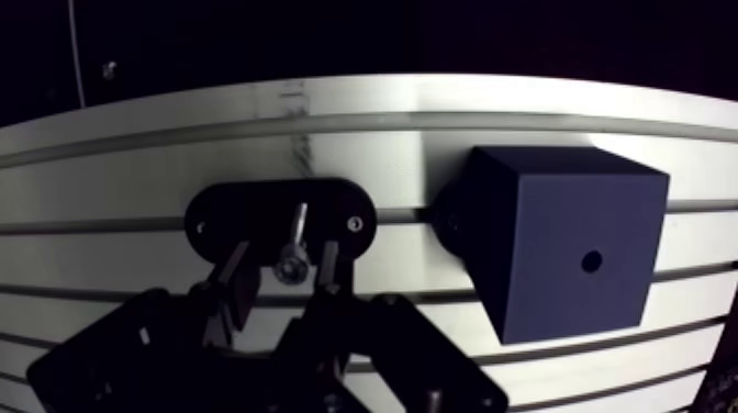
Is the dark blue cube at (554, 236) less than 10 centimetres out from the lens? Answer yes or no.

No.

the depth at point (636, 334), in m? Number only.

0.253

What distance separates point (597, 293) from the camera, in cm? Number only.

16.0

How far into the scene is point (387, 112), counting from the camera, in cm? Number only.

20.9

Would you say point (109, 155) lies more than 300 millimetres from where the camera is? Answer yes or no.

No.

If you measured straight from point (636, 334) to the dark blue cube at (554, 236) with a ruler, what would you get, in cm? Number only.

17.9

